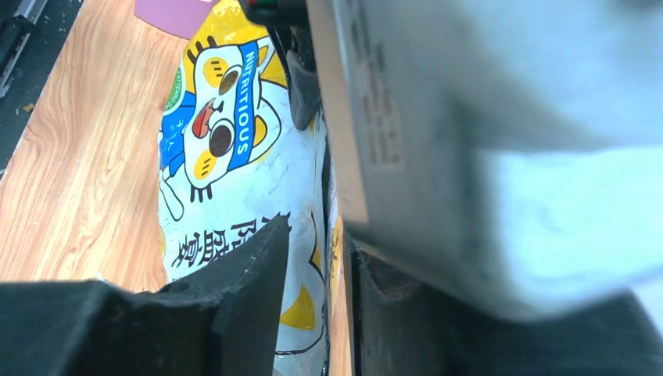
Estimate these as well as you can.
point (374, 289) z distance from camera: 7.3 centimeters
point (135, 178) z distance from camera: 36.9 centimeters
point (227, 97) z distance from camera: 21.6 centimeters
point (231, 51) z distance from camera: 21.7 centimeters
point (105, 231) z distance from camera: 34.2 centimeters
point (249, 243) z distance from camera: 11.4 centimeters
